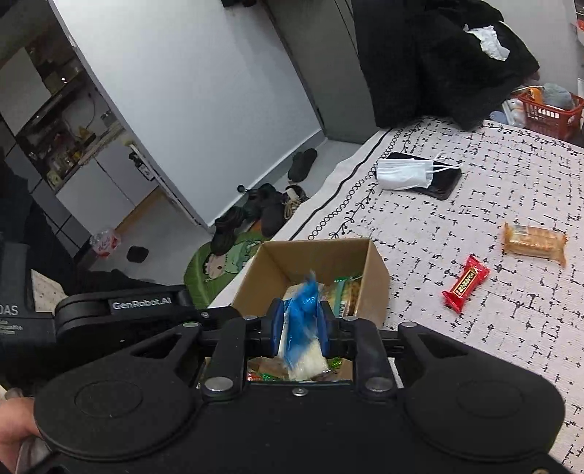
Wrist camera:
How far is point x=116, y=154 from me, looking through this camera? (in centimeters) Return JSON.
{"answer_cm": 186.0}
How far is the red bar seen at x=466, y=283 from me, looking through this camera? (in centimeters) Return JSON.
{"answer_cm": 26.8}
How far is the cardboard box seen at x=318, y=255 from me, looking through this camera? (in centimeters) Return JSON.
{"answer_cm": 33.0}
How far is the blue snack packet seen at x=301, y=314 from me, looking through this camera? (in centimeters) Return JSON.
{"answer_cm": 13.4}
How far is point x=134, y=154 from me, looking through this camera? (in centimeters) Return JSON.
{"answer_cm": 126.5}
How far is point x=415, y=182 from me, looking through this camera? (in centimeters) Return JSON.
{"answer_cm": 40.0}
